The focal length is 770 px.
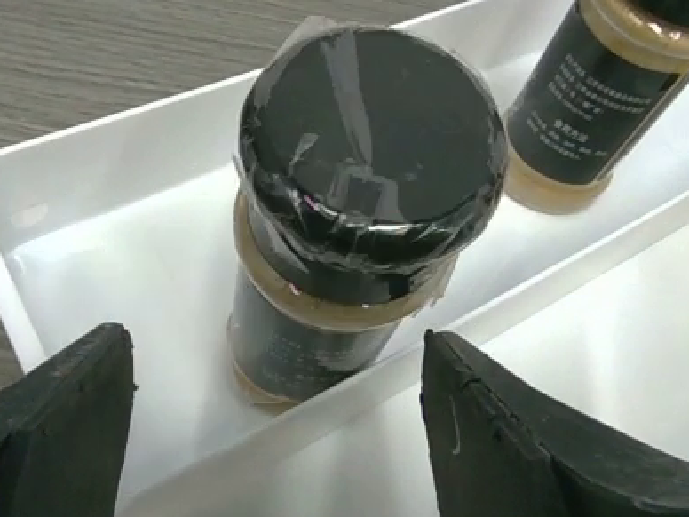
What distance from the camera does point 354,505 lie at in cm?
19.0

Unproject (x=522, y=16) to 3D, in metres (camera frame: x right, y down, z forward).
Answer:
(0.058, -0.080, 0.257)

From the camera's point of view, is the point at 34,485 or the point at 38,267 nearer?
the point at 34,485

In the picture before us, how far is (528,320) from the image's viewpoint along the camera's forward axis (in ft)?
0.74

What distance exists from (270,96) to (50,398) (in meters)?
0.05

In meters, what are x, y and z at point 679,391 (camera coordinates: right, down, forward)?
(0.094, 0.038, 0.224)

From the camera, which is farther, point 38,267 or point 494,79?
point 494,79

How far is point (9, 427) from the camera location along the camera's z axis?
9.1cm

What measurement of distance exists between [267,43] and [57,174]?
0.10 metres

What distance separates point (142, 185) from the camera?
21.5 centimetres

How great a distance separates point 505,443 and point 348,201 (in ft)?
0.13

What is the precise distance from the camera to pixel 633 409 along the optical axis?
219mm

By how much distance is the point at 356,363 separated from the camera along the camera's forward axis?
0.17m

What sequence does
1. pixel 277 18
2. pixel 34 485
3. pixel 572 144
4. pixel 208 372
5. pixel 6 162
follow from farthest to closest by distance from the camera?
pixel 277 18 > pixel 572 144 > pixel 208 372 > pixel 6 162 > pixel 34 485

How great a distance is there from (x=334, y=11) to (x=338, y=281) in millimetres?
181

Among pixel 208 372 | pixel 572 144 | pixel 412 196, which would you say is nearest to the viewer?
pixel 412 196

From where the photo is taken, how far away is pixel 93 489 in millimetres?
114

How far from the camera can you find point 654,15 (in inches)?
7.19

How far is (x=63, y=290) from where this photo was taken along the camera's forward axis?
0.661ft

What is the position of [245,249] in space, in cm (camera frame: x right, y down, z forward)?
(-1.7, -0.2, 12.9)

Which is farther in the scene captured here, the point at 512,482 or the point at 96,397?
the point at 96,397

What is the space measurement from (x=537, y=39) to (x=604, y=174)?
66 millimetres
